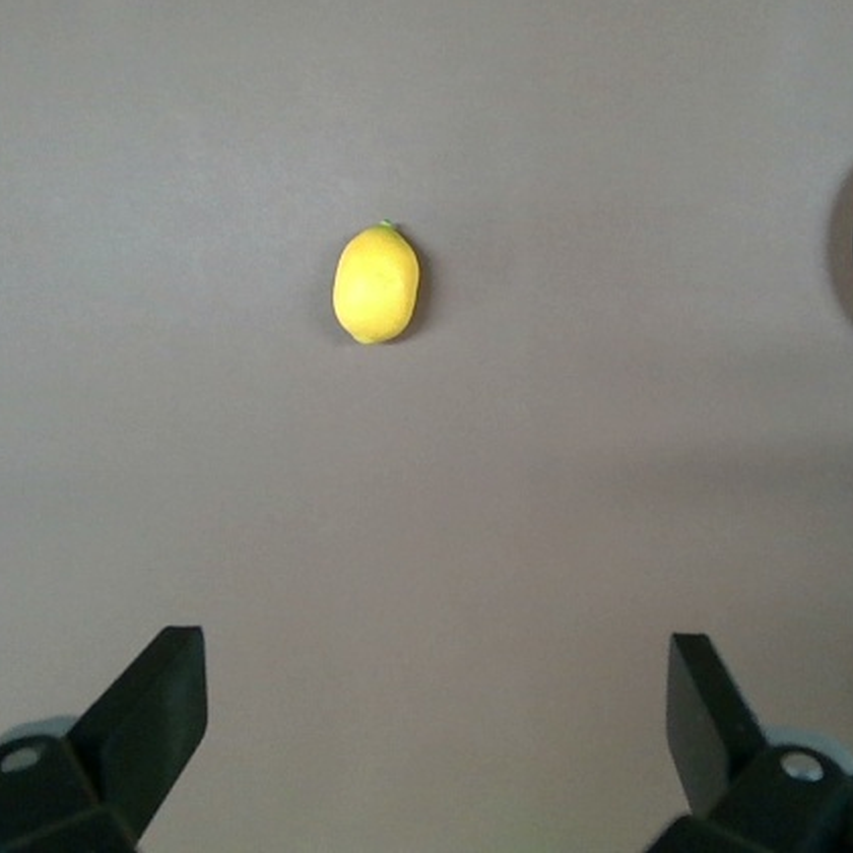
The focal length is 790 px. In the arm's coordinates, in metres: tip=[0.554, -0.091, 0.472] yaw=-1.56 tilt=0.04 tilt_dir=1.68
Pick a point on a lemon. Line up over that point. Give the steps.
Lemon: at (374, 289)
Where the gripper would land: (497, 396)
Offset right in the picture ≈ -0.086 m
Offset up in the picture ≈ 0.088 m
Picture right, in the arm's axes = (cos(yaw), sin(yaw)) = (cos(-1.56), sin(-1.56)) = (0.011, -1.000)
Picture up, in the arm's axes = (-sin(yaw), cos(yaw)) = (1.000, 0.011)
Move = offset right * picture right + offset up * picture up = -0.086 * (0.011, -1.000) + 0.088 * (1.000, 0.011) = (0.087, 0.087) m
New position = tip + move = (0.554, -0.091) + (0.087, 0.087) = (0.641, -0.004) m
Distance to move = sqrt(0.087^2 + 0.087^2) = 0.123 m
Lined up before moving (within 0.02 m)? 0.123 >= 0.02, so no
